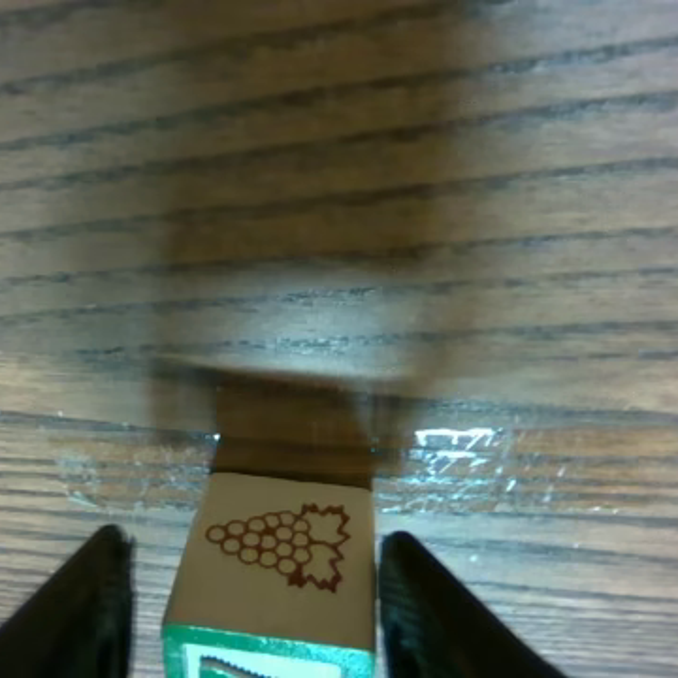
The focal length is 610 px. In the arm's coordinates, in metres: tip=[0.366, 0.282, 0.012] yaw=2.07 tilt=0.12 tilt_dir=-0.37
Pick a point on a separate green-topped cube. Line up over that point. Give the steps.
Separate green-topped cube: pixel (270, 603)
Where the gripper would land: (270, 560)
Error right in the image ≈ 0.001 m
Error up in the image ≈ 0.003 m
Image right, in the arm's axes = (cos(yaw), sin(yaw)) = (cos(2.07), sin(2.07)) = (-0.479, 0.878)
Image up, in the arm's axes = (-sin(yaw), cos(yaw)) = (-0.878, -0.479)
Move = error right × image right + error up × image up = 0.001 × (-0.479, 0.878) + 0.003 × (-0.878, -0.479) = (-0.003, -0.001) m
Goal = tip + move = (0.366, 0.282) + (-0.003, -0.001) = (0.363, 0.281) m
Length of the move = √((-0.003)² + (-0.001)²) = 0.003 m
Lined up before the move (within 0.02 m)? 0.003 < 0.02, so yes
